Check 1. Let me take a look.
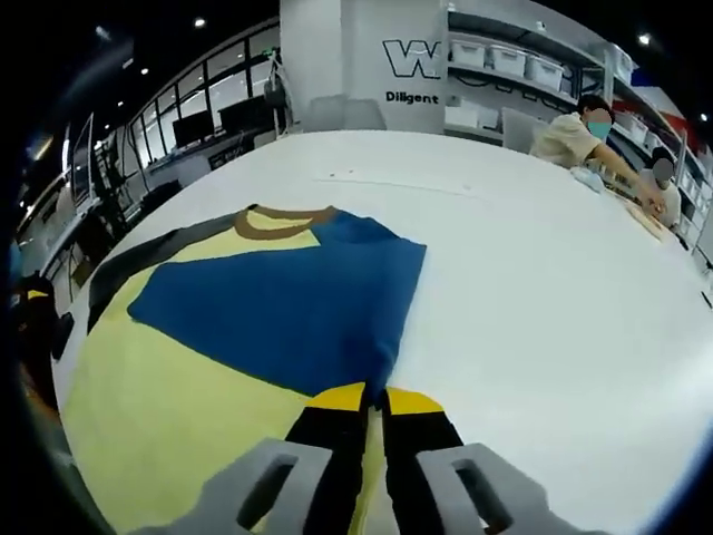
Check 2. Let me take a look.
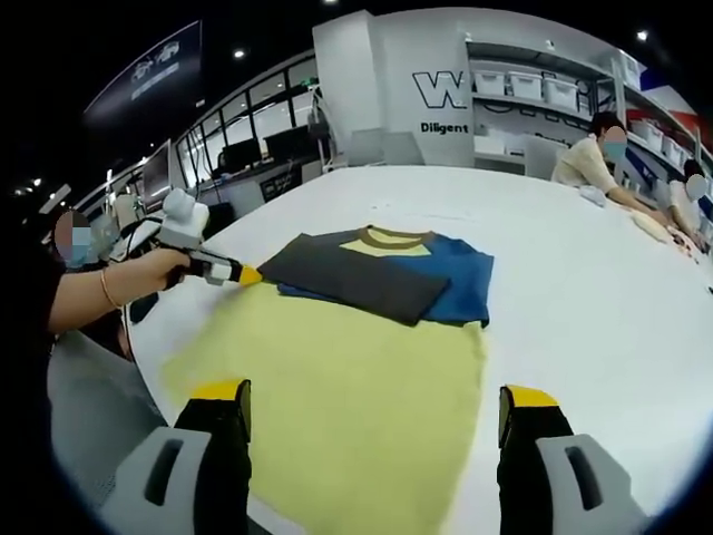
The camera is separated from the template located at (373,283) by 31.4cm.
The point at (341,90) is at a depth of 193.0cm.
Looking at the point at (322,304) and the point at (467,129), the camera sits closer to the point at (322,304).
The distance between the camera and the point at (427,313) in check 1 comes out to 16.4cm.
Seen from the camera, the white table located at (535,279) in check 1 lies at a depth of 18.5cm.
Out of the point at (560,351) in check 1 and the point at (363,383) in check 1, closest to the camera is the point at (363,383) in check 1.
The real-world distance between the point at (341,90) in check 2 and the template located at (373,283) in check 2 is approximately 263.4cm.
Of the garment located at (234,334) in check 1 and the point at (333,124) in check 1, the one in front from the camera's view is the garment located at (234,334) in check 1.
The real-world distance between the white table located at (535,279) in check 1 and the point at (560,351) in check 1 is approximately 8.0cm.
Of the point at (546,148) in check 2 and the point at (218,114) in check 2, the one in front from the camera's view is the point at (546,148) in check 2.
